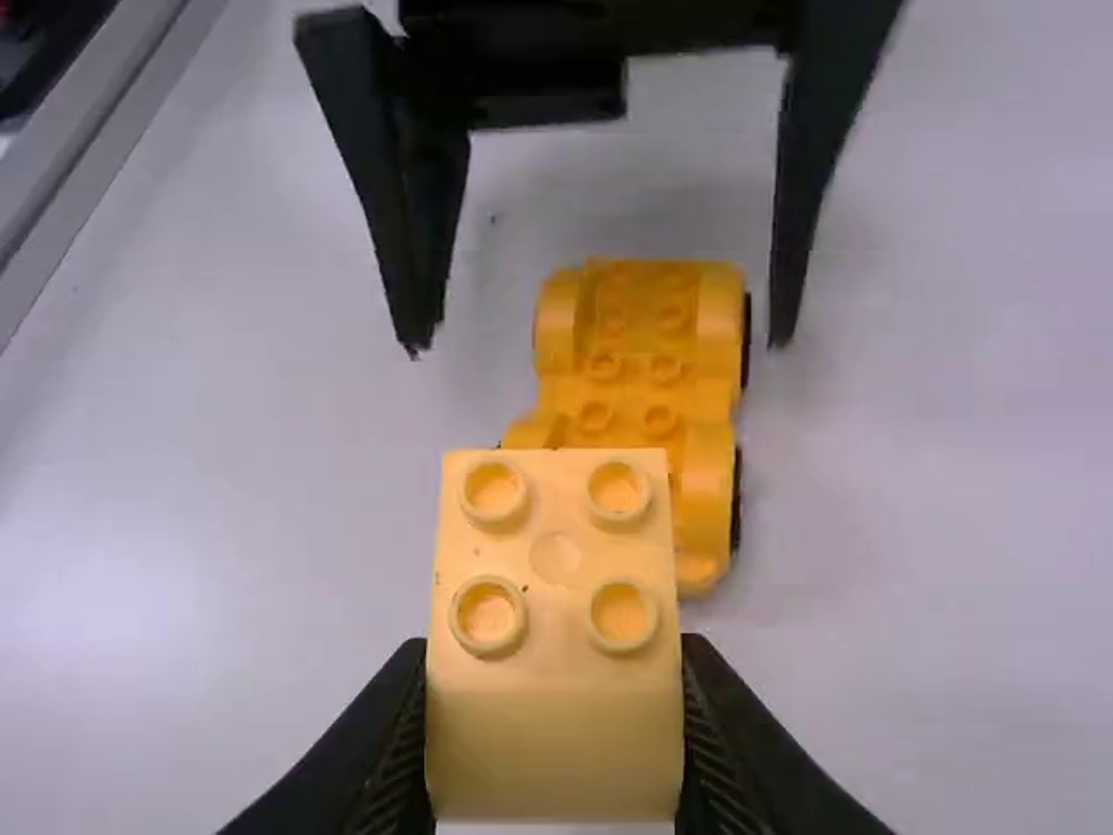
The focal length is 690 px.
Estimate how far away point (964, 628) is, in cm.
15.5
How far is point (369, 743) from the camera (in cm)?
6.4
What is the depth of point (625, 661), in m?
0.084
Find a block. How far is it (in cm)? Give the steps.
Location: (553, 708)
Edges: (430, 634), (679, 634)
Size in the image = 679 - 430 = 249 px
Physical size ≈ 3.1 cm
Distance from the camera = focal length × physical size / size in the image = 690 × 3.1 / 249 = 8.6 cm
